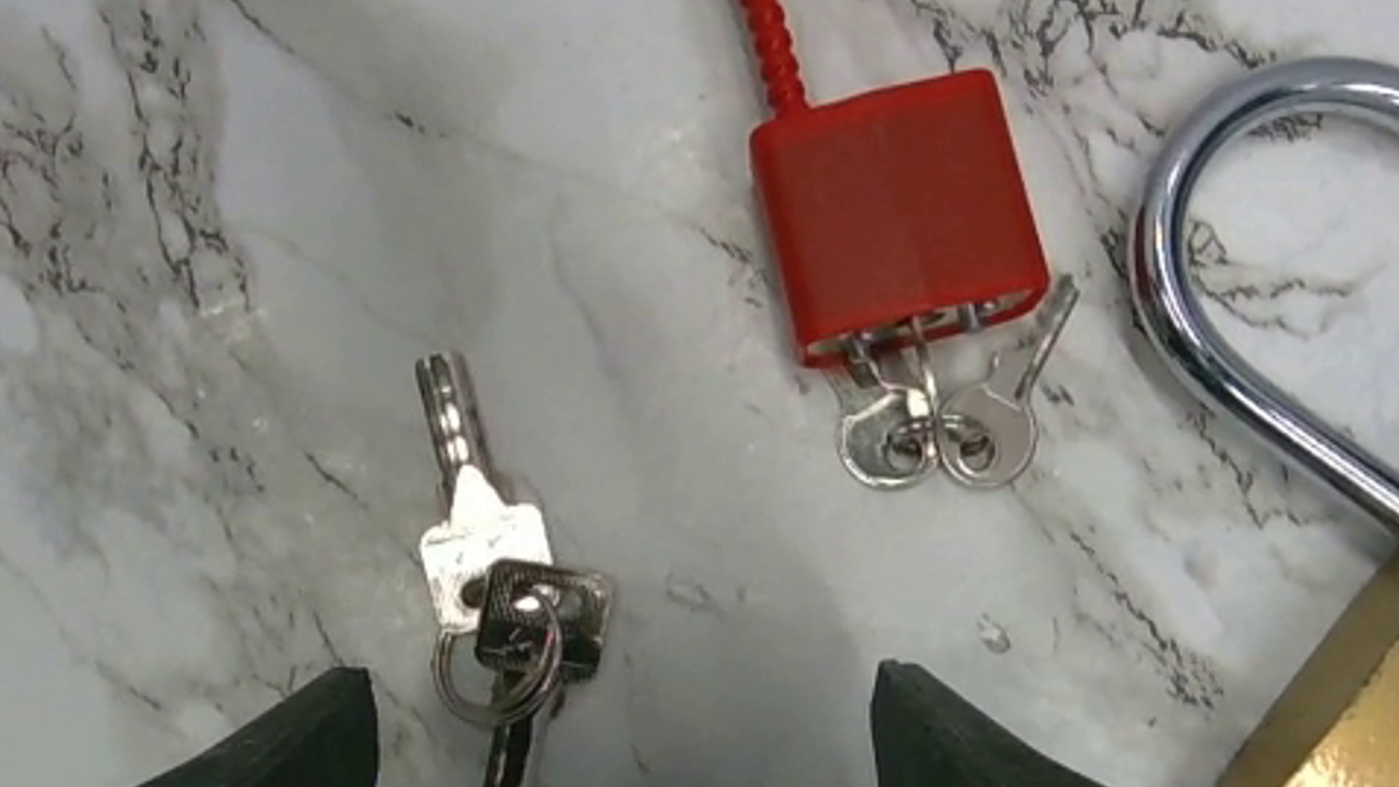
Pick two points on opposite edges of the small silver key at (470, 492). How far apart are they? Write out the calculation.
True size ≈ 3.3 cm
Endpoints: (436, 354), (490, 570)
Size in pixels = √((490 - 436)² + (570 - 354)²) = 223 px
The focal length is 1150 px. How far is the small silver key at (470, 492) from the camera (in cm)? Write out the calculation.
Distance from the camera = focal length · true size / size in pixels = 1150 · 3.3 / 223 = 17.0 cm
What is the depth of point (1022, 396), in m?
0.163
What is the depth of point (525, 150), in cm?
16.9
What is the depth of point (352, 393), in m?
0.171
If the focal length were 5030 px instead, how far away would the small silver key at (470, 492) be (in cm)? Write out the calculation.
Distance from the camera = focal length · true size / size in pixels = 5030 · 3.3 / 223 = 74.4 cm
